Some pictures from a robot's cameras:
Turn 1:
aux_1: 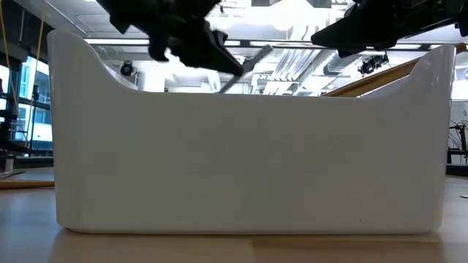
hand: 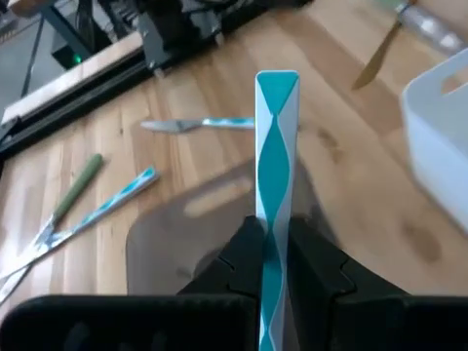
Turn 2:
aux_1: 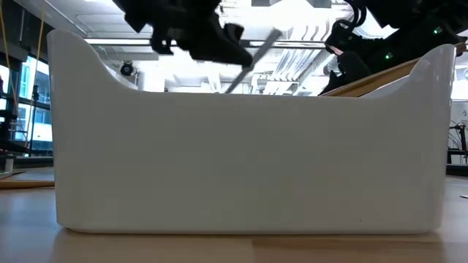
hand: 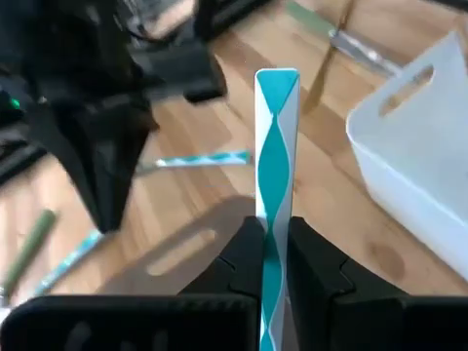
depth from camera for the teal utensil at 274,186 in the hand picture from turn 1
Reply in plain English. About 9 cm.
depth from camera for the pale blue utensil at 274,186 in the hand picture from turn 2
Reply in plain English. Its depth is about 9 cm.
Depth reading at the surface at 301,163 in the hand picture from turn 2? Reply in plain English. Its depth is about 30 cm.
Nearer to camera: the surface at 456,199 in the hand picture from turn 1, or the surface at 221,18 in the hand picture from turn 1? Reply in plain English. the surface at 456,199 in the hand picture from turn 1
